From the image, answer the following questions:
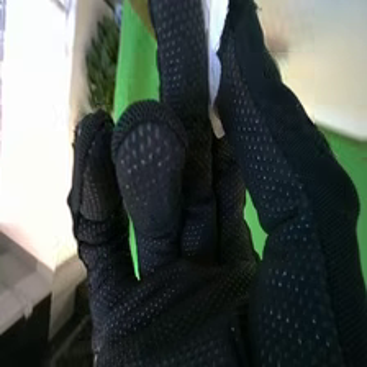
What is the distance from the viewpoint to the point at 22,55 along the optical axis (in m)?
2.152

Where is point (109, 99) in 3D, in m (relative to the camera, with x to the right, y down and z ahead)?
(-0.997, -0.610, 2.410)

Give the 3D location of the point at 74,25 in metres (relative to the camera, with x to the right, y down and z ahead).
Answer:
(-1.253, -0.998, 2.076)

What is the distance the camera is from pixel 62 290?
2.497 metres

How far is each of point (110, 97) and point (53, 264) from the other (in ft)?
4.517

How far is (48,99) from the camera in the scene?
215.6 centimetres

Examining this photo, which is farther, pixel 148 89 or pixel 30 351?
pixel 30 351

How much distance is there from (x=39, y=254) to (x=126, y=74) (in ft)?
7.704

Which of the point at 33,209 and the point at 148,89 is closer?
the point at 148,89

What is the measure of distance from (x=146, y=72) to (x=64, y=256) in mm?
2354

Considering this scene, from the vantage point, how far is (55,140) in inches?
85.93

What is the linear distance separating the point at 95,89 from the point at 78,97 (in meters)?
0.238

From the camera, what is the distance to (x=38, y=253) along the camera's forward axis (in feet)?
7.561

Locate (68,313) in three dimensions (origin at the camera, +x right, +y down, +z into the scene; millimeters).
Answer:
(-1676, 1059, 2622)

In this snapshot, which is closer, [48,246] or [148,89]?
[148,89]

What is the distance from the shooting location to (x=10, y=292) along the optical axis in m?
2.095

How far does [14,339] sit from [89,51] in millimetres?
2039

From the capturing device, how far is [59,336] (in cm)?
238.3

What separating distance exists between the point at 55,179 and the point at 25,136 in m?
0.465

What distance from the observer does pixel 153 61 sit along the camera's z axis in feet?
2.474

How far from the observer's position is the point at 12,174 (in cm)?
227.4
